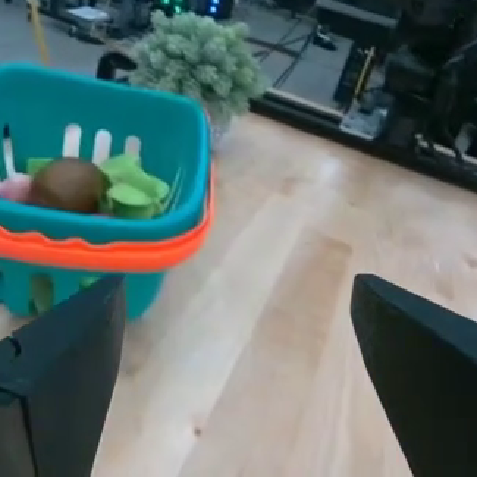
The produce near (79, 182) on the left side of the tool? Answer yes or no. yes
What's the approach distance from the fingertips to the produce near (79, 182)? approximately 23.8 cm
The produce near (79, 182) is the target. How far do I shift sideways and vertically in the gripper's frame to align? 9.9 cm left and 3.9 cm down
